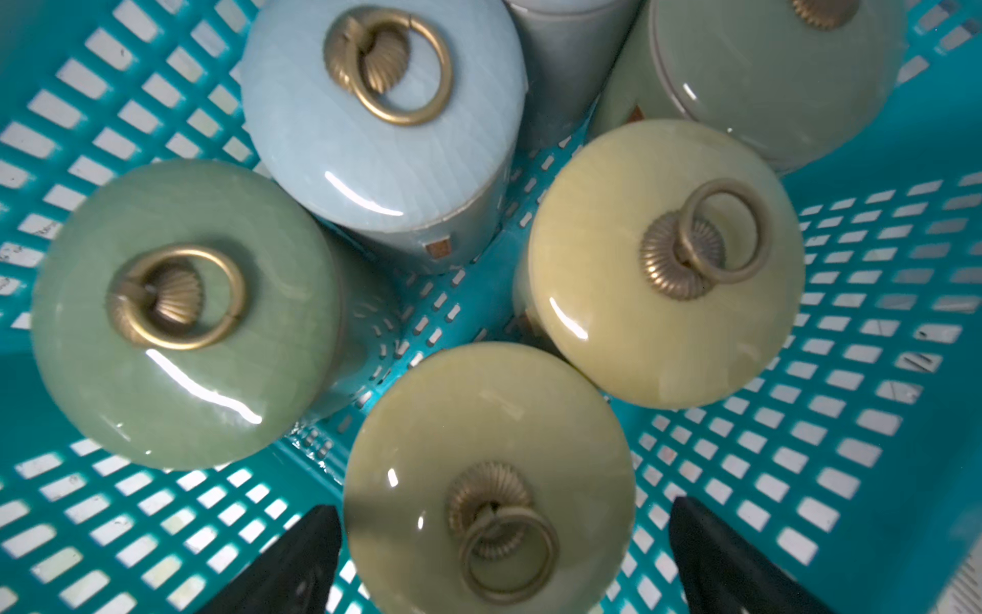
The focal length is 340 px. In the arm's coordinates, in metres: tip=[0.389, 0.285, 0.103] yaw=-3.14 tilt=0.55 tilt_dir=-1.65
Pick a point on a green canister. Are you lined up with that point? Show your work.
Green canister: pixel (181, 314)
Spot straight below the gripper: (494, 511)
Offset right in the picture ≈ -0.077 m
Offset up in the picture ≈ 0.048 m
Picture right, in the arm's axes = (cos(yaw), sin(yaw)) = (cos(-3.14), sin(-3.14)) = (-1.000, -0.002)
Picture up, in the arm's axes = (-sin(yaw), cos(yaw)) = (0.002, -1.000)
Move = offset right · picture right + offset up · picture up = -0.077 · (-1.000, -0.002) + 0.048 · (0.002, -1.000) = (0.077, -0.048) m
Goal = tip + move = (0.389, 0.285) + (0.077, -0.048) = (0.466, 0.237) m
Length of the move = √(0.077² + (-0.048)²) = 0.091 m
Lined up (within 0.02 m)? 0.091 ≥ 0.02, so no
